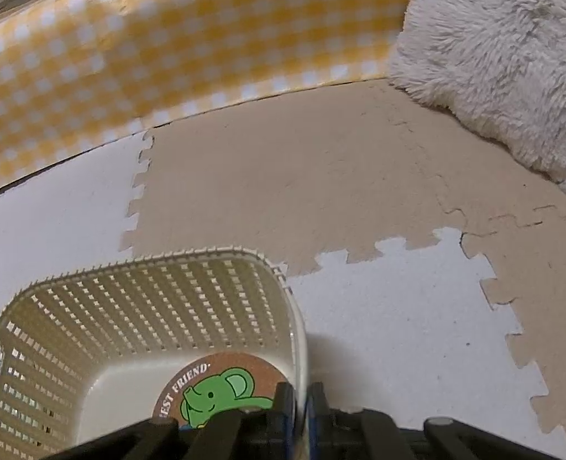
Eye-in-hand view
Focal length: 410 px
Of pixel 168,330 and pixel 483,191, the one with the larger depth is pixel 483,191.
Seen from the camera, pixel 395,382 lies at a depth of 23 cm.
Looking at pixel 206,359 and pixel 172,249, the one further back is pixel 172,249.
Comparing pixel 24,229 with pixel 225,330, the object at greater depth is pixel 24,229.
